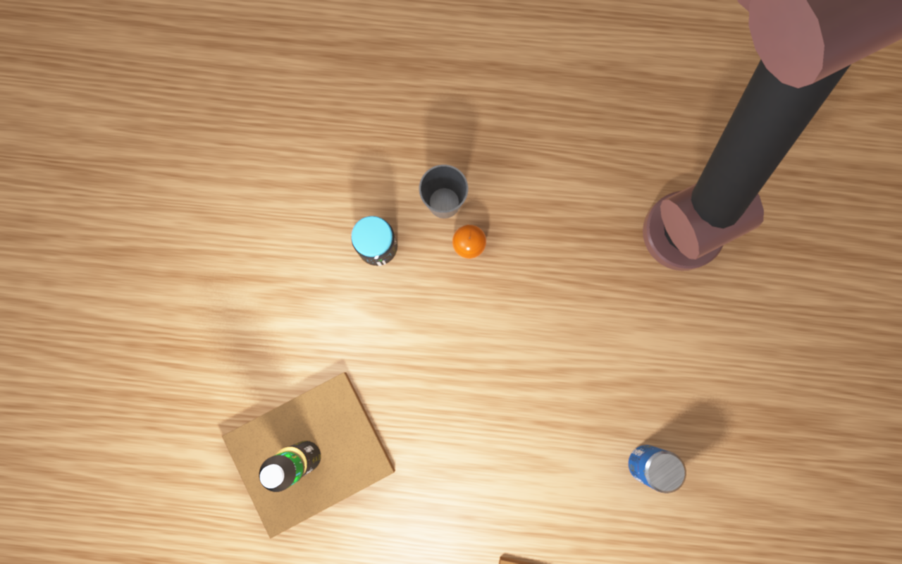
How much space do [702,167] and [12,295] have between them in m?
1.285

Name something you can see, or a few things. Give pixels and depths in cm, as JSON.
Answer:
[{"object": "bottle", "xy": [281, 471], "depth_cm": 102.0}, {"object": "jar", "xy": [374, 240], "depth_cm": 123.4}]

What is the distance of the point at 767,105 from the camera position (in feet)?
2.698

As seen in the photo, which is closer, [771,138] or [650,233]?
[771,138]

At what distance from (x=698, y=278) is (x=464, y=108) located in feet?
1.754

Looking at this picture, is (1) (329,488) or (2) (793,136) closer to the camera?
(2) (793,136)

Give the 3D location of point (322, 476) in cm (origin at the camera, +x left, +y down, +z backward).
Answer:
(22.0, 33.2, -125.1)

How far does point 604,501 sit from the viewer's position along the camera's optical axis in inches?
50.21

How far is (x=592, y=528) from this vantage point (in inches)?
49.97

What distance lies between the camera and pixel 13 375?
4.289 ft

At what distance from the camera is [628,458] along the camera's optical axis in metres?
1.280

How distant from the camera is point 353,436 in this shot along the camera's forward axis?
1.260m

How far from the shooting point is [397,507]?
1.275 m

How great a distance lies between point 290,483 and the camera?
1044mm

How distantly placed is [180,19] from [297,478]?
903mm

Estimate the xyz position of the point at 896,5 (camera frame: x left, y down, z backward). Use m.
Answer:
(-0.406, -0.252, -0.665)

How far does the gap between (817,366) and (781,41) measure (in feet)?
2.555

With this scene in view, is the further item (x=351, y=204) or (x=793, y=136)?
(x=351, y=204)
